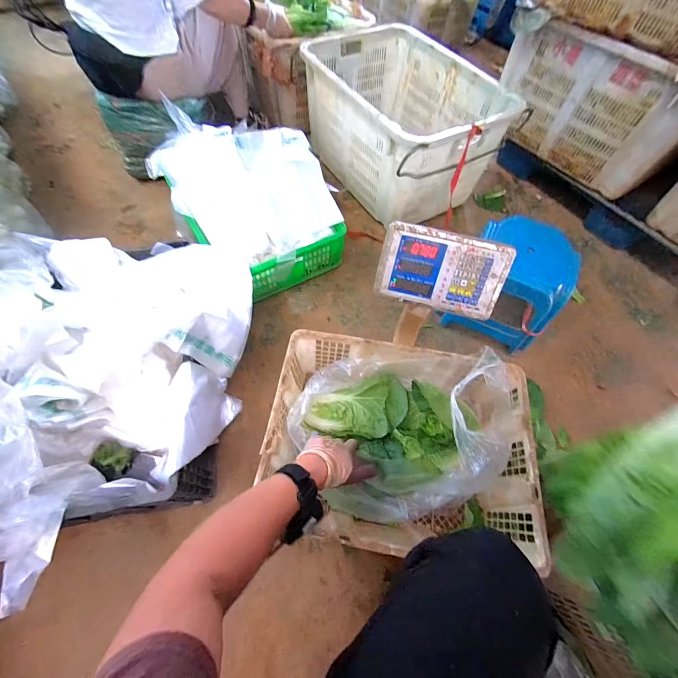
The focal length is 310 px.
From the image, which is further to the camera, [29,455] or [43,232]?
[43,232]

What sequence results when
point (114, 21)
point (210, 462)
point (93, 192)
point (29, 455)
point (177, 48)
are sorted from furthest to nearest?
1. point (93, 192)
2. point (177, 48)
3. point (114, 21)
4. point (210, 462)
5. point (29, 455)

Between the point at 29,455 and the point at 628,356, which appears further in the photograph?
the point at 628,356

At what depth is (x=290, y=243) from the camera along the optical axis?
0.988 metres

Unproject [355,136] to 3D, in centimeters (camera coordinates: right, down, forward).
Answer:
(5.1, -65.3, 101.2)

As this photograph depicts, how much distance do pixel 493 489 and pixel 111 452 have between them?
0.769m

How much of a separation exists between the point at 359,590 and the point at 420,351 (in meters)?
0.503

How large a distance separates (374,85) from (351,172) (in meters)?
0.491

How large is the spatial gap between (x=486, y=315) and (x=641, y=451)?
1.313ft

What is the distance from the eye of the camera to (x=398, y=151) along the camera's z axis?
2.915 ft

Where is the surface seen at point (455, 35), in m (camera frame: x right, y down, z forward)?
(0.626, -1.635, 1.702)

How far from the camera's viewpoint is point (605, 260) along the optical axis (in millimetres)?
1152

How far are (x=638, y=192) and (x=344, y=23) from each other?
123.8cm

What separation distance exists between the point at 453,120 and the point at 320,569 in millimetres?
1470

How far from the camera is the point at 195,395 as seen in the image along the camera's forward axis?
61.7 cm

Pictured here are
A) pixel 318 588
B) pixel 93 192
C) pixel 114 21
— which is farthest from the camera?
pixel 93 192

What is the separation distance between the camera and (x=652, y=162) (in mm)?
959

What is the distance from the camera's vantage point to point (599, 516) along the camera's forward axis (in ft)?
0.894

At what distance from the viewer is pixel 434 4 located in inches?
60.94

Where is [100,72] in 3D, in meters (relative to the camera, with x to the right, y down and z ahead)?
(-0.726, -0.812, 0.941)

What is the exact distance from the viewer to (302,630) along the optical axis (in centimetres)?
61.2

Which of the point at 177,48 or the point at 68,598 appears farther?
the point at 177,48

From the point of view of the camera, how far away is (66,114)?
4.454 feet
